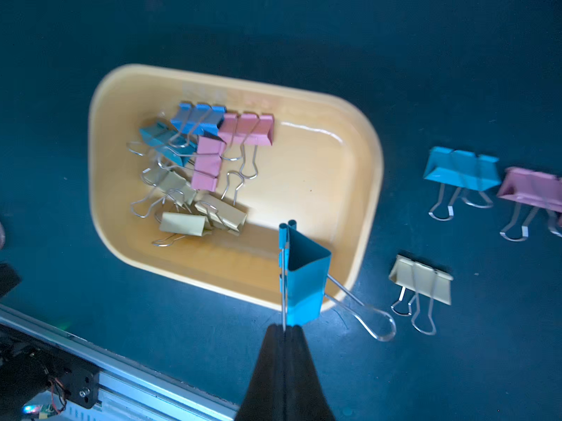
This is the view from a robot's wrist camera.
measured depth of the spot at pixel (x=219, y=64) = 25cm
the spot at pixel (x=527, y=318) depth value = 24cm
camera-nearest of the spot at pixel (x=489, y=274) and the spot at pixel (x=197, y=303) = the spot at pixel (x=489, y=274)
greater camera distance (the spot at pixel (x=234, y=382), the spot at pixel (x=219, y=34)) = the spot at pixel (x=234, y=382)
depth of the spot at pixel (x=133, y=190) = 24cm
